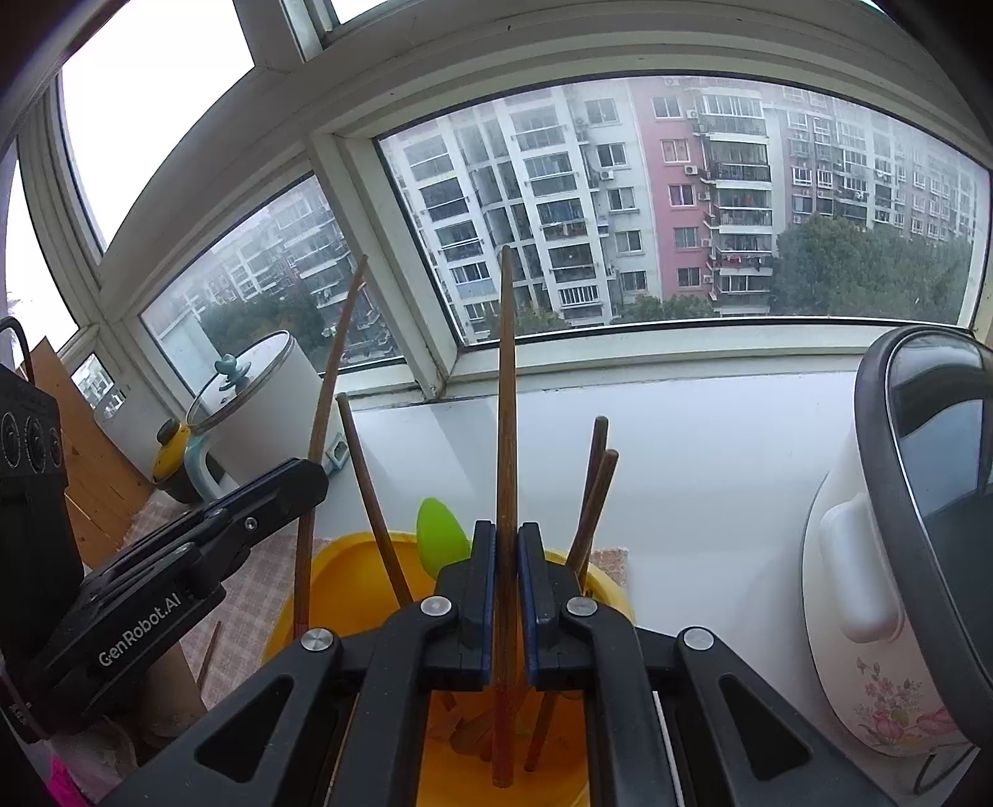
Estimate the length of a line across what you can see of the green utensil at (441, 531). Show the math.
Actual size: about 1.8 cm
Endpoints: (417, 547), (457, 521)
Apparent size = sqrt((457 - 417)^2 + (547 - 521)^2) = 48 px
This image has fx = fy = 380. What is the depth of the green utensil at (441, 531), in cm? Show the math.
Depth = focal length * actual size / apparent size = 380 * 1.8 / 48 = 14.2 cm
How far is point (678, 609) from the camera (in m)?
0.22
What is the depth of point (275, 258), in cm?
41.7
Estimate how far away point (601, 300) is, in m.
0.40
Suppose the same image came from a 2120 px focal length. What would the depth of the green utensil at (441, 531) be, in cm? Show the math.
Depth = focal length * actual size / apparent size = 2120 * 1.8 / 48 = 79.5 cm
